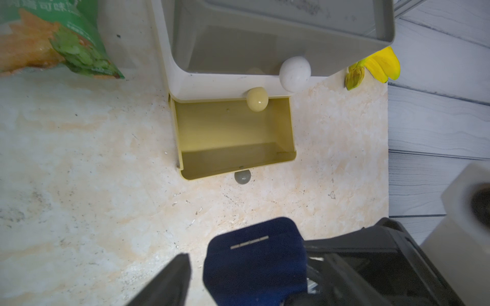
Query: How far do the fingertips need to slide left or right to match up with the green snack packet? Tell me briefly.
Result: 19.4 centimetres to the left, approximately.
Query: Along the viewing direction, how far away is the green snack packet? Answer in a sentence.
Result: It's roughly 16.8 centimetres from the lens.
